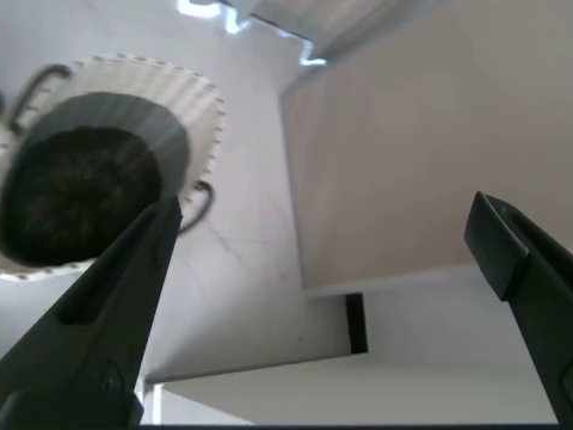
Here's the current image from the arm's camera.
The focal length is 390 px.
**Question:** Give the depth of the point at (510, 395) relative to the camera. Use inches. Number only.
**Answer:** 31.2

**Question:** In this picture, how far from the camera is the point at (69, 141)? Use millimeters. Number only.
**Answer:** 941

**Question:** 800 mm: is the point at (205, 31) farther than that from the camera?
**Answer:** yes

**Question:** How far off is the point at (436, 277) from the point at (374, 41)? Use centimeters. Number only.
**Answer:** 76.2

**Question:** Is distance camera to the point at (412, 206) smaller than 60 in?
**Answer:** yes

